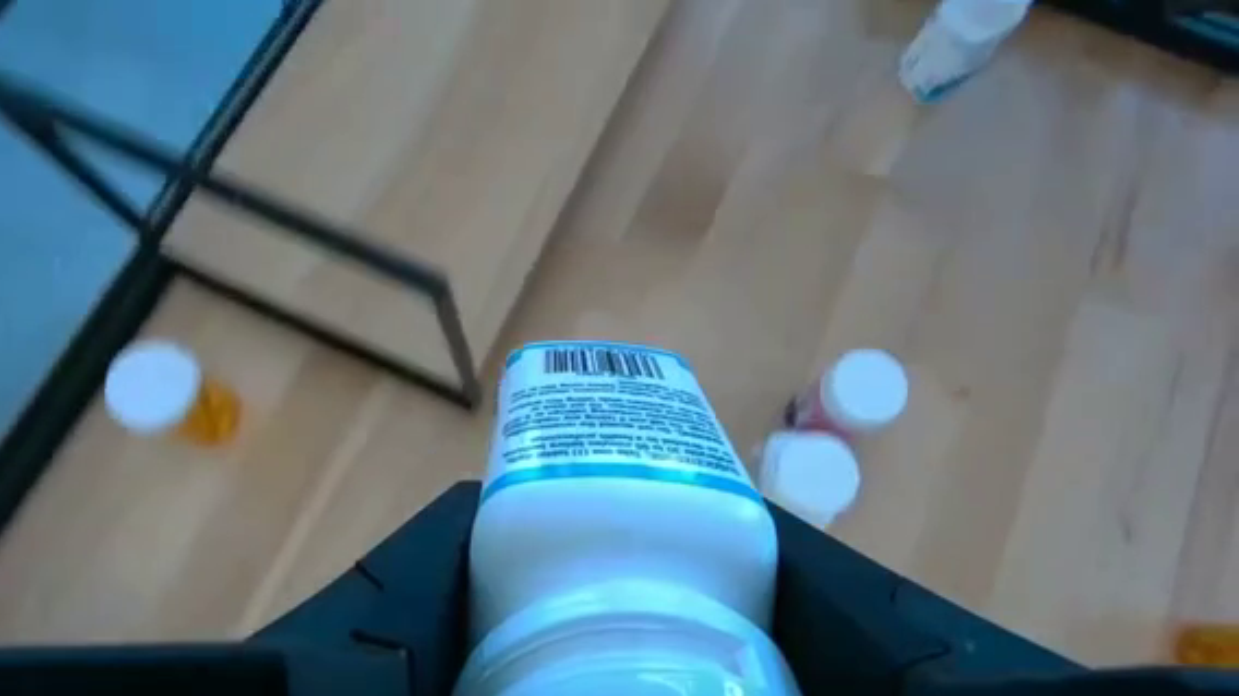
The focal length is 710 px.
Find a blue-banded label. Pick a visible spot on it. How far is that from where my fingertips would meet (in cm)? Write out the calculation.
Where the fingertips would meet: at (611, 522), depth: about 11.0 cm
Blue-banded label: at (607, 415), depth: about 10.2 cm
Forward = object depth - fingertip depth = 10.2 - 11.0 = -0.8 cm
Right of the fingertips: about -0.1 cm
Down from the fingertips: about -1.7 cm
Total distance = sqrt(forward^2 + right^2 + down^2) = sqrt((-0.8)^2 + (-0.1)^2 + (-1.7)^2) = 1.9 cm
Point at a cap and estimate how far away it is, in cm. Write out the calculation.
Location: (155, 374)
Opposite edges: (105, 387), (199, 387)
Span in the image = 199 - 105 = 94 px
Actual span: about 4.7 cm
Depth = focal length * actual span / span in the image = 710 * 4.7 / 94 = 35.5 cm
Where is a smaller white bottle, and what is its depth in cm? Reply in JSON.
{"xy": [965, 36], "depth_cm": 43.2}
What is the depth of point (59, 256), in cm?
127.2
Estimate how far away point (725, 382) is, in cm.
43.1
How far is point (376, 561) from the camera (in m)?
0.08
